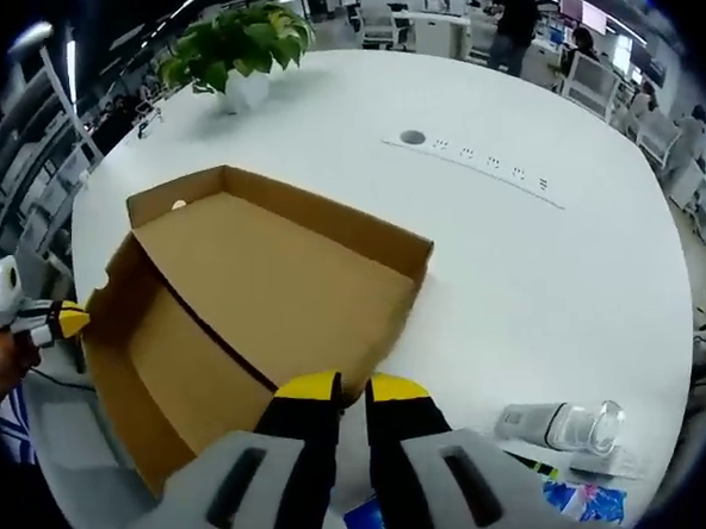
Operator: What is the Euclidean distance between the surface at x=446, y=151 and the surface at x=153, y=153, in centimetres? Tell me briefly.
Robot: Straight line: 80 centimeters.
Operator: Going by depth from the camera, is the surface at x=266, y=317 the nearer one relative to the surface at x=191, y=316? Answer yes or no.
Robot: yes
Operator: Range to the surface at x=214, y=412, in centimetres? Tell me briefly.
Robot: 18 centimeters or so.
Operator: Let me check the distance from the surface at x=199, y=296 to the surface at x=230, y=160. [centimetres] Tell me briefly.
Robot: Estimated: 33 centimeters.
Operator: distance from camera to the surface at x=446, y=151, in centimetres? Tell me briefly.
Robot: It's 32 centimeters away.
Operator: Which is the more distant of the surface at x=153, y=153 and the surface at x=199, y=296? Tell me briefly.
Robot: The surface at x=153, y=153 is further.
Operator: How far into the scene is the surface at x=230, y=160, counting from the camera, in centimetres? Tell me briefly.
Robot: 39 centimeters or so.
